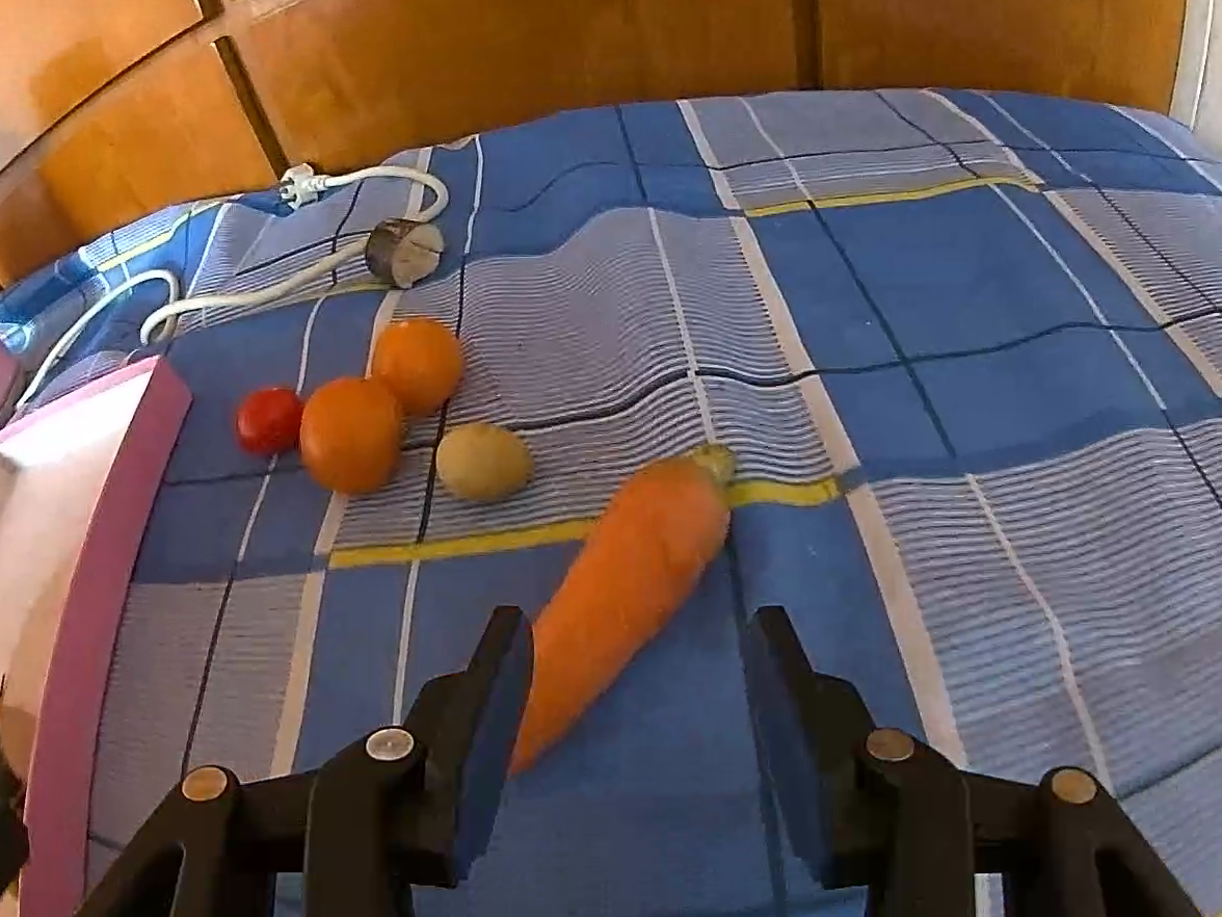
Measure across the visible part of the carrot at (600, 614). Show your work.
Physical size ≈ 2.5 cm
Edges: (558, 586), (645, 645)
Apparent size = √((645 − 558)² + (645 − 586)²) = 105 px
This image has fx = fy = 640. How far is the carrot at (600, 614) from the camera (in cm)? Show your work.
Depth = focal length × physical size / apparent size = 640 × 2.5 / 105 = 15.2 cm
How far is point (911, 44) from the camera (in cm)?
35.9
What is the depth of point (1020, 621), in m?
0.138
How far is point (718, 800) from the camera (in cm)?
12.6
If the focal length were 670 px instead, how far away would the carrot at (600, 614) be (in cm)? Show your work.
Depth = focal length × physical size / apparent size = 670 × 2.5 / 105 = 16.0 cm
